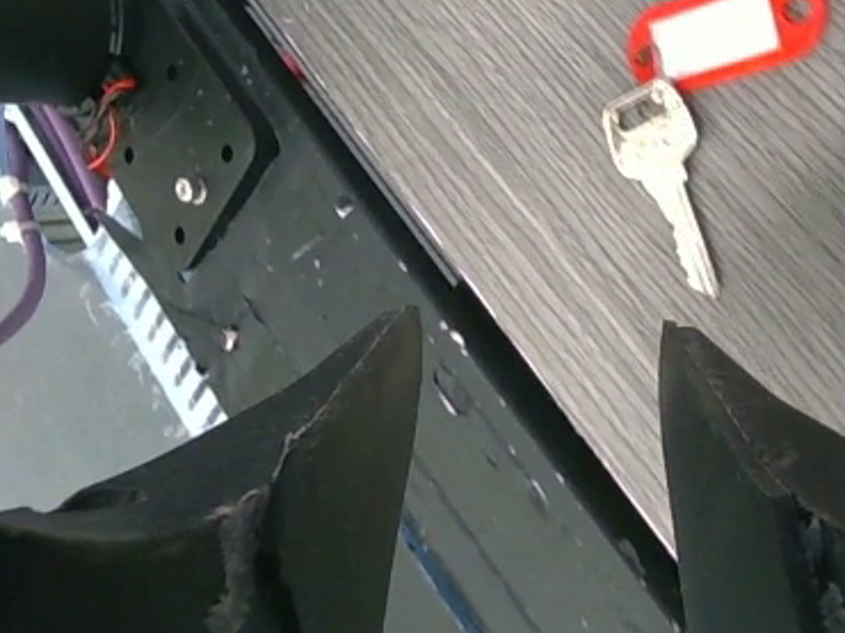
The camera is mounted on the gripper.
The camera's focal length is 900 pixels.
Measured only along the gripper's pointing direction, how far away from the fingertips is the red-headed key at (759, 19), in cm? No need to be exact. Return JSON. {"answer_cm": 8}
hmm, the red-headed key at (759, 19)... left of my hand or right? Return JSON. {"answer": "right"}
